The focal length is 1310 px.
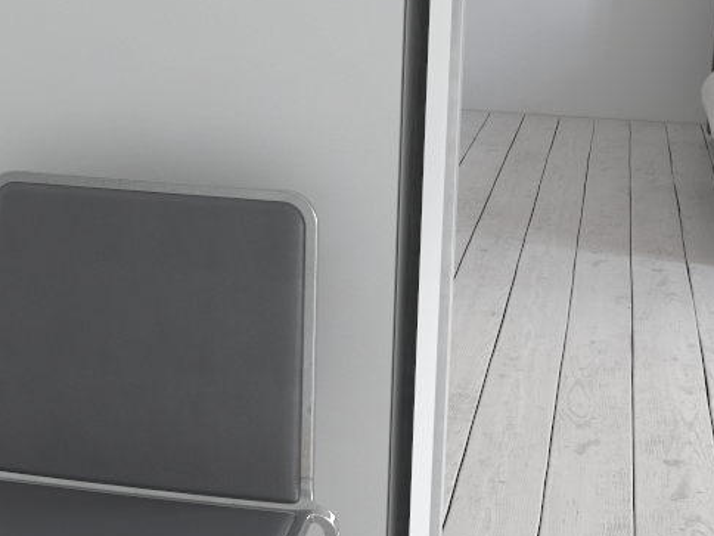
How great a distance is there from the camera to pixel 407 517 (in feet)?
6.41

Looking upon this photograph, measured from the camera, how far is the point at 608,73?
6.43 m

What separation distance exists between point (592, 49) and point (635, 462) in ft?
13.2

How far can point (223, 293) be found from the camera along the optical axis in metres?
1.55

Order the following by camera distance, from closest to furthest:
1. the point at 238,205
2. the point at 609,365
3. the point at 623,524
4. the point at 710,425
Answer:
the point at 238,205 → the point at 623,524 → the point at 710,425 → the point at 609,365

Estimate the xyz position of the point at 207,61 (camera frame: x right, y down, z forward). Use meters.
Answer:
(-0.19, -0.26, 1.62)

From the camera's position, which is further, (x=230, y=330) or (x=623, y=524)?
(x=623, y=524)

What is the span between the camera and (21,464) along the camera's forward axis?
1607 millimetres

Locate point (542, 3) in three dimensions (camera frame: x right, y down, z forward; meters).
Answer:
(0.92, -1.30, 6.39)

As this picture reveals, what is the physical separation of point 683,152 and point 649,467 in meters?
3.28

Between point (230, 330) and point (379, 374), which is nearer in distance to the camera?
point (230, 330)

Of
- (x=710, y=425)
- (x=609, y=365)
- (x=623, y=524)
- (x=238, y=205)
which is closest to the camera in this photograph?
(x=238, y=205)

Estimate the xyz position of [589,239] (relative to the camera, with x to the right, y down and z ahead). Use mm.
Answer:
(770, -93, 4322)

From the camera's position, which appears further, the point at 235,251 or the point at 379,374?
the point at 379,374

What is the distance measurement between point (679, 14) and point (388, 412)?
5.02 m

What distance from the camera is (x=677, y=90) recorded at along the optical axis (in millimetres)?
6387

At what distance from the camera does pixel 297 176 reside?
1.64 metres

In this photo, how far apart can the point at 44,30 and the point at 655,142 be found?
4.62 meters

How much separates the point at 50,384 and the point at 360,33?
0.57 m

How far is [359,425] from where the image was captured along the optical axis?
5.65 ft

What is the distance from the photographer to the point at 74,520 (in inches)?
58.8

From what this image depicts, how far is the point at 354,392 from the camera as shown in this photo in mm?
1711

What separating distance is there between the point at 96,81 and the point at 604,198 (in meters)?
3.46
